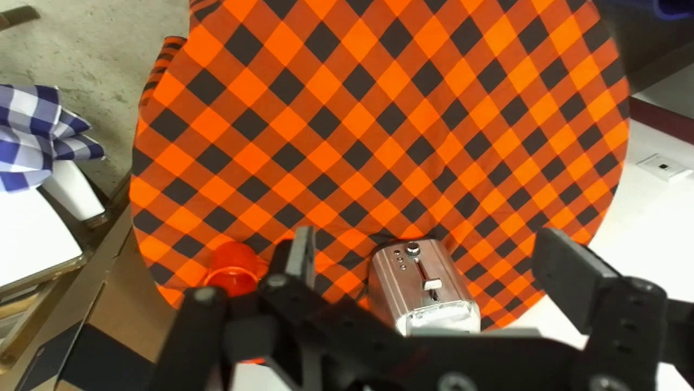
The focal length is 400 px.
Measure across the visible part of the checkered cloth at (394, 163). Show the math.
Real span: about 88.6 cm
Edge pixels: (133, 163), (621, 163)
Span in the image = 621 - 133 = 488 px
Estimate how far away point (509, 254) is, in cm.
86.2
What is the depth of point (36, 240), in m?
0.810
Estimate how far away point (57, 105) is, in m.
0.837
